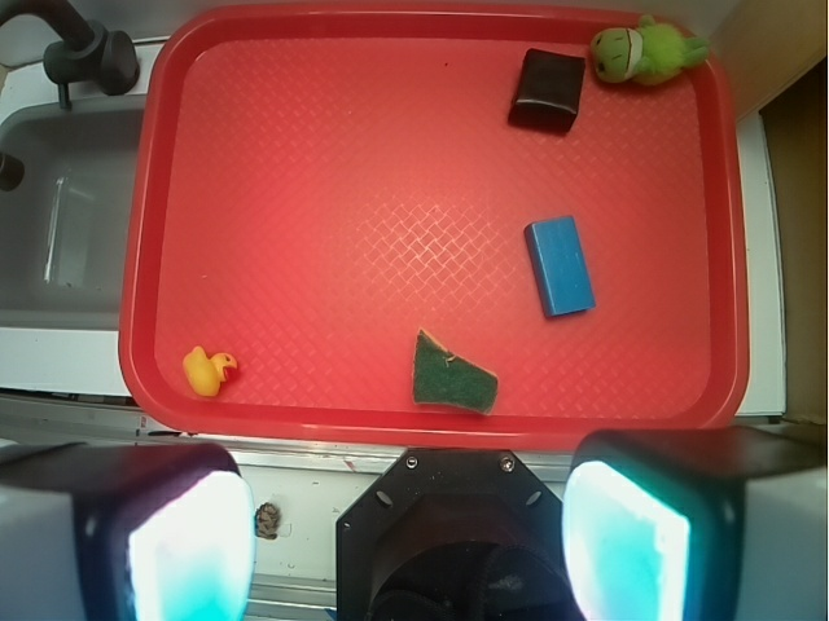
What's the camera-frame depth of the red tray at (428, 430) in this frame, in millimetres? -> I'd say 268 millimetres.
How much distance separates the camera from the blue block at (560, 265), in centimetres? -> Roughly 28.4 centimetres.
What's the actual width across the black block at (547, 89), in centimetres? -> Maybe 4.4 centimetres.
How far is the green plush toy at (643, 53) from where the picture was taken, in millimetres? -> Approximately 286 millimetres.
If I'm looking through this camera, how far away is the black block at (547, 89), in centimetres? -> Somewhere near 29.3 centimetres.
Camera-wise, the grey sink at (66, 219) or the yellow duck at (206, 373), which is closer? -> The closer one is the yellow duck.
